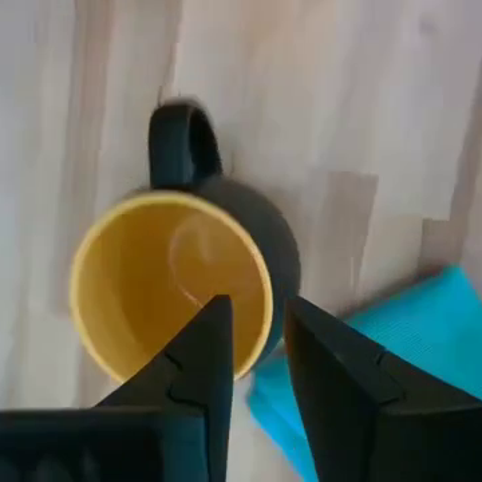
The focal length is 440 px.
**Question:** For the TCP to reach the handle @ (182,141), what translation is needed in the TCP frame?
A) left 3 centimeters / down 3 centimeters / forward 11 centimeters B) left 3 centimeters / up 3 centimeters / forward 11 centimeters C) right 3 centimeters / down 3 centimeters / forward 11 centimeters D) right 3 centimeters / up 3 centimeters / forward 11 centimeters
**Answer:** B) left 3 centimeters / up 3 centimeters / forward 11 centimeters

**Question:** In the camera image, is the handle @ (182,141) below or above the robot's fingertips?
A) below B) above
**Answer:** B) above

